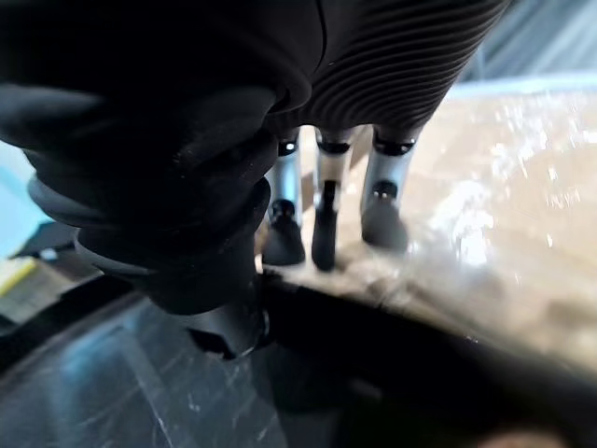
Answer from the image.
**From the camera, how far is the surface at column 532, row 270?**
Roughly 0.105 meters.

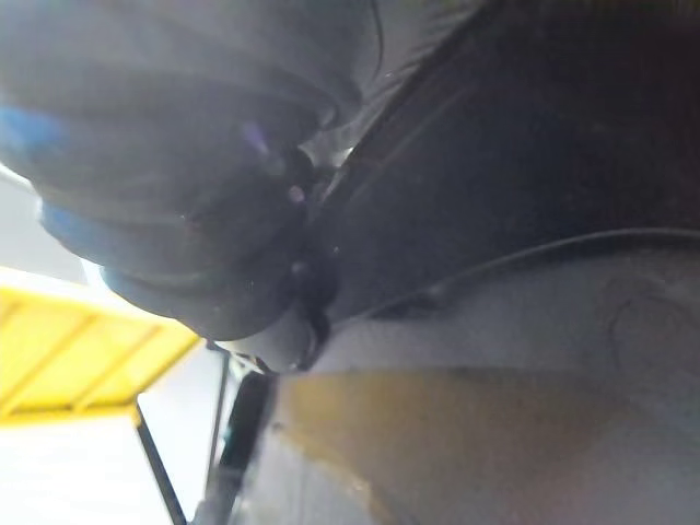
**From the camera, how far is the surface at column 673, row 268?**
Roughly 0.051 meters.

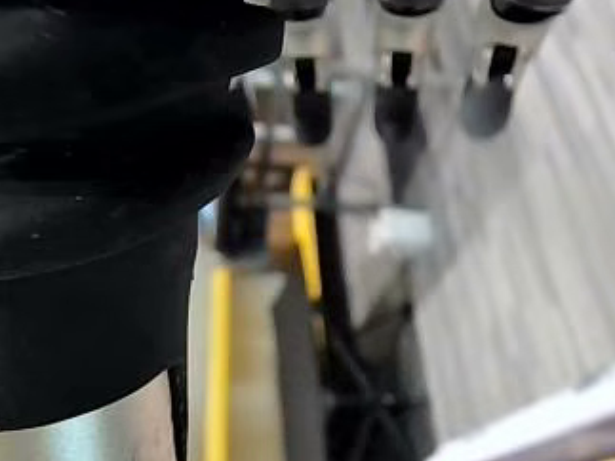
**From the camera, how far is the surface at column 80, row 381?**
Roughly 0.073 meters.

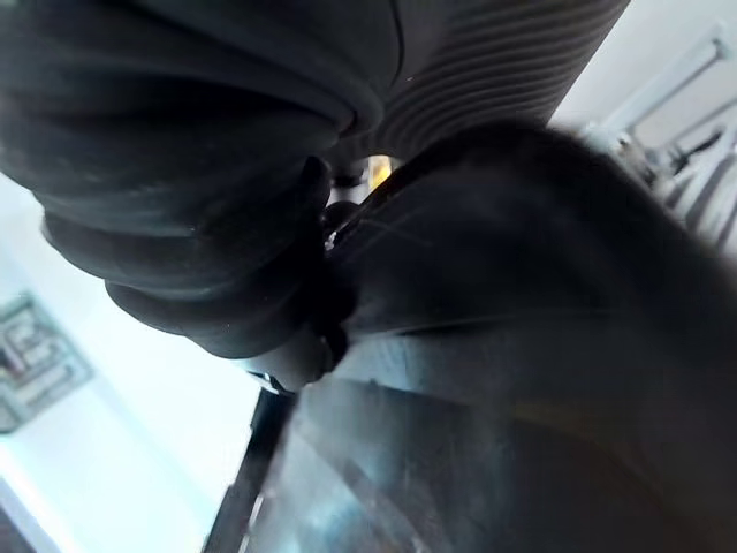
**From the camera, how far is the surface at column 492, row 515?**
Roughly 0.062 meters.

